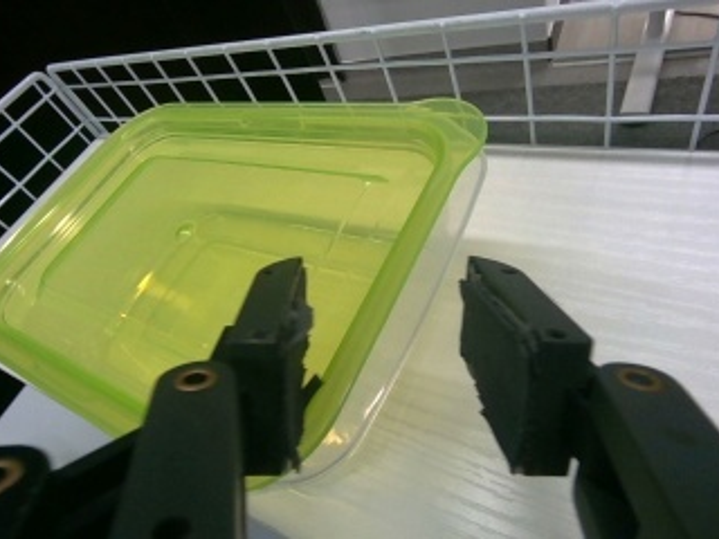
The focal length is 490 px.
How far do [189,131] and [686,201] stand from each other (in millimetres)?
175

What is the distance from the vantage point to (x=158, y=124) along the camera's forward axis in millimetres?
194

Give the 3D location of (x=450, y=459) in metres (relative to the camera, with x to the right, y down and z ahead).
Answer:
(0.024, 0.050, 0.128)

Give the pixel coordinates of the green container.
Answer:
[205, 270]

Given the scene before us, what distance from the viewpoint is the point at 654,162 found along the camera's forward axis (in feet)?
0.537

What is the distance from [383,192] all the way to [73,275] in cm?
11.3

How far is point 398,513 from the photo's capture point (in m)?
0.124

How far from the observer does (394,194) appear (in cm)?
14.3

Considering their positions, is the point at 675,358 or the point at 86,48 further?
the point at 86,48

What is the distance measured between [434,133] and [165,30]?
1.286 meters

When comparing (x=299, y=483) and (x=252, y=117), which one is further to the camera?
(x=252, y=117)

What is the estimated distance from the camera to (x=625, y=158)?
16.9cm

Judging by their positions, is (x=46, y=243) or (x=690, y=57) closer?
(x=46, y=243)

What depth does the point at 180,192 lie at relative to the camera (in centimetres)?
17.7

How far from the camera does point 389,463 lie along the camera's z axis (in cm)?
13.2

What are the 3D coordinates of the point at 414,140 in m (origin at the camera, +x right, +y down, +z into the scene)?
(0.016, -0.038, 0.144)

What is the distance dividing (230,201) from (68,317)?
65 millimetres

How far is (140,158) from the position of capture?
192 millimetres
